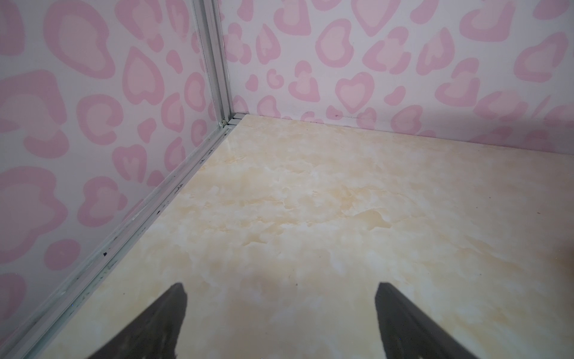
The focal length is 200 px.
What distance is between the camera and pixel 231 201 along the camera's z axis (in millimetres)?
274

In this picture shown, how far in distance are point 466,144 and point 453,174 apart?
0.107 metres

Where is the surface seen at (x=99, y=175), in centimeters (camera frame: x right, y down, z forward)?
(-23.9, -0.5, 26.6)

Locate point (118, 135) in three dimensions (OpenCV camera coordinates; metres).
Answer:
(-0.227, -0.058, 0.282)

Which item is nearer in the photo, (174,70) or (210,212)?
(210,212)

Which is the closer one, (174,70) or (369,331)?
(369,331)

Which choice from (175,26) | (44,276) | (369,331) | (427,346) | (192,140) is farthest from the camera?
(192,140)

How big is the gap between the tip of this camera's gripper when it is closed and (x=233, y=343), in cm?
10.9

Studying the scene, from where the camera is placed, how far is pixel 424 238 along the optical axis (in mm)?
229

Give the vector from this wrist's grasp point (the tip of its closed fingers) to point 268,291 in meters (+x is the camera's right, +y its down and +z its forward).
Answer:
(-0.010, 0.049, 0.098)

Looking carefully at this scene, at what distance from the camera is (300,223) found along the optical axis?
24.7 cm

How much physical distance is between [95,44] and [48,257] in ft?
0.780

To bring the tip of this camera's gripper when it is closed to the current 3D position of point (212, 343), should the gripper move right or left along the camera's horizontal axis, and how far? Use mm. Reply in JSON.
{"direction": "left", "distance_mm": 55}

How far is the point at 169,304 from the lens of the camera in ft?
0.266

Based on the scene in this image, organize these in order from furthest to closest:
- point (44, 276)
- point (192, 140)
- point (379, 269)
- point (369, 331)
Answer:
point (192, 140) > point (44, 276) > point (379, 269) > point (369, 331)

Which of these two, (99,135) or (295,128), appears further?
(295,128)

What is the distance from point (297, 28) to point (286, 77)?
83 mm

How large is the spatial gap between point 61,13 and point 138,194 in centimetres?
21.9

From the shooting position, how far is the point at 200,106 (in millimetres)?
431

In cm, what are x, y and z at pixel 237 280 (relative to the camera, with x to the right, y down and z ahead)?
(-4.2, 9.4, 20.0)

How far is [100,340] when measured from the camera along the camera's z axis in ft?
0.544

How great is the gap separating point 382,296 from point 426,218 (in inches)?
8.38

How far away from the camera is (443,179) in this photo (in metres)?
0.299

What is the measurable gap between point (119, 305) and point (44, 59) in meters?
0.238

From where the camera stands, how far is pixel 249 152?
1.169 feet

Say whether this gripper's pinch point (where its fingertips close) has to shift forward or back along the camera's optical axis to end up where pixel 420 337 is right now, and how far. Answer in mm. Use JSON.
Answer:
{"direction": "back", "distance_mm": 29}

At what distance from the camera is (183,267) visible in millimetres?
210
